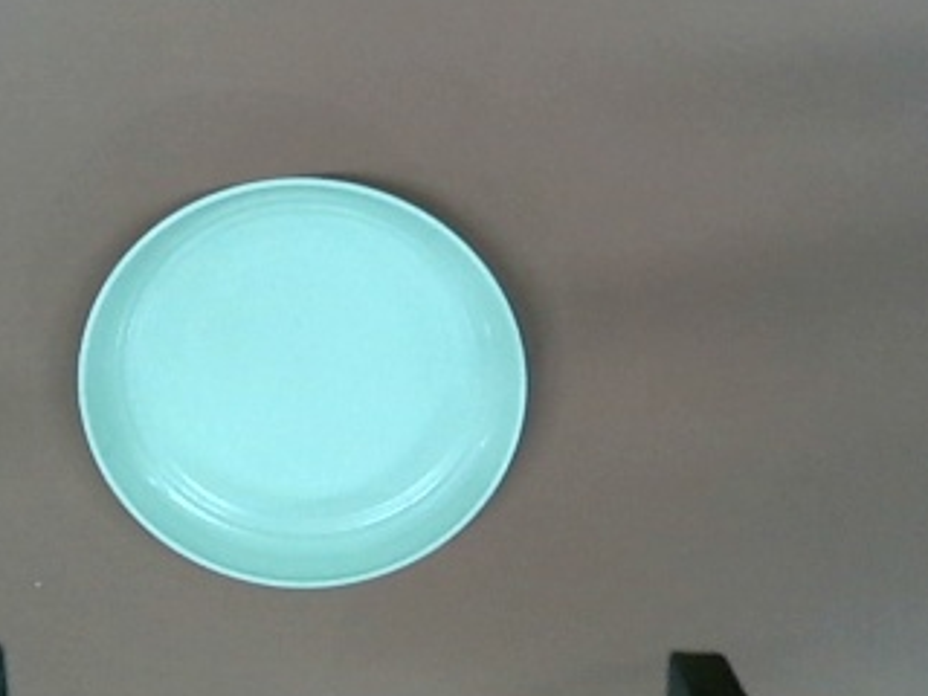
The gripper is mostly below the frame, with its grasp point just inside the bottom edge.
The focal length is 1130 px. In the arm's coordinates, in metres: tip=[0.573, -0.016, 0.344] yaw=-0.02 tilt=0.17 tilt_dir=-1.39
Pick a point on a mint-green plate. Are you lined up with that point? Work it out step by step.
Mint-green plate: at (303, 352)
Going straight down, the gripper lands at: (360, 196)
Gap right in the picture ≈ -0.028 m
Gap up in the picture ≈ -0.078 m
Picture right, in the arm's axes = (cos(yaw), sin(yaw)) = (cos(-0.02), sin(-0.02)) = (1.000, -0.020)
Picture up, in the arm's axes = (-sin(yaw), cos(yaw)) = (0.020, 1.000)
Move = gap right × picture right + gap up × picture up = -0.028 × (1.000, -0.020) + (-0.078) × (0.020, 1.000) = (-0.030, -0.077) m
New position = tip + move = (0.573, -0.016) + (-0.030, -0.077) = (0.543, -0.093) m
Distance to move = √((-0.030)² + (-0.077)²) = 0.083 m
Lined up (within 0.02 m)? 0.083 ≥ 0.02, so no
